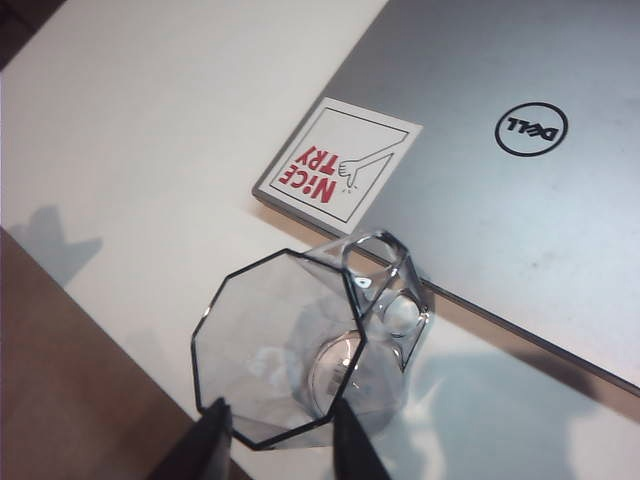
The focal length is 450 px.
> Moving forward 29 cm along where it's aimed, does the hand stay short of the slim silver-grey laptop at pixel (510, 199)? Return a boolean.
False
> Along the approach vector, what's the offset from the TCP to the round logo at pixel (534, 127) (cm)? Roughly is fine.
Roughly 21 cm.
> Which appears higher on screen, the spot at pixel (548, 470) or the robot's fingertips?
The robot's fingertips.
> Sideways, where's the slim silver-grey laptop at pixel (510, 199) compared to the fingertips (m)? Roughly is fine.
0.11 m to the right.
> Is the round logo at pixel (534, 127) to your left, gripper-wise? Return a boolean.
False
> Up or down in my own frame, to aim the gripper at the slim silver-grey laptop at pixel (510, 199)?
Down.
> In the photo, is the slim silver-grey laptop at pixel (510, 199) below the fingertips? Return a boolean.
False.
